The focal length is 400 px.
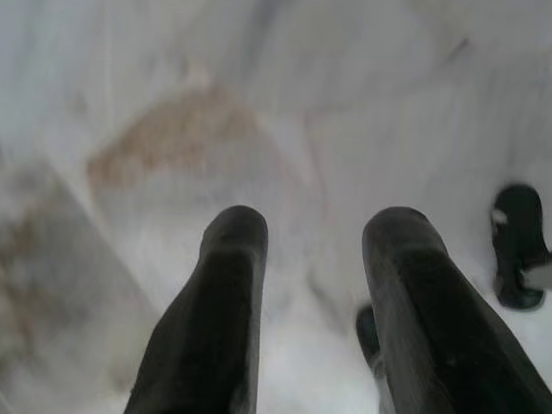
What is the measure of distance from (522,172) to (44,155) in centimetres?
73.7

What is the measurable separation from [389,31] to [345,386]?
1.784 feet

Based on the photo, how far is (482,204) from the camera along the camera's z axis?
0.584m

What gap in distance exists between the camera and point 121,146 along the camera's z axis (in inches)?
24.97

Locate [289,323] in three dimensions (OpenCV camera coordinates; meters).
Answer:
(0.021, 0.181, 0.618)

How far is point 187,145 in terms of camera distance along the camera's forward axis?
0.624 meters

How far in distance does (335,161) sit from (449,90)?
7.80 inches

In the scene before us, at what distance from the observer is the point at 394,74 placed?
0.591 m

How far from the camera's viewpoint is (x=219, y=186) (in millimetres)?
621

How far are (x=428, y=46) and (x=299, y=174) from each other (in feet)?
0.882

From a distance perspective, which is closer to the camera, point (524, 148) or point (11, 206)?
point (524, 148)

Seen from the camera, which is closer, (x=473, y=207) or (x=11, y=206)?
(x=473, y=207)

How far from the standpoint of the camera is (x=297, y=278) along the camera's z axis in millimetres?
614

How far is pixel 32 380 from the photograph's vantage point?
2.162 feet

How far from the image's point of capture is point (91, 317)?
645 mm

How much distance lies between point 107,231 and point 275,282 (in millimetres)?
278

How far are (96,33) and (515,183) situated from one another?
2.232ft

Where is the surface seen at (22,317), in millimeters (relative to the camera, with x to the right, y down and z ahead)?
(-410, 179, 655)

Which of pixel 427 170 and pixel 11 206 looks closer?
pixel 427 170

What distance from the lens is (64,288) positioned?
647 millimetres

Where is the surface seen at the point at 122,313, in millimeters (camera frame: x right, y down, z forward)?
(-243, 170, 641)
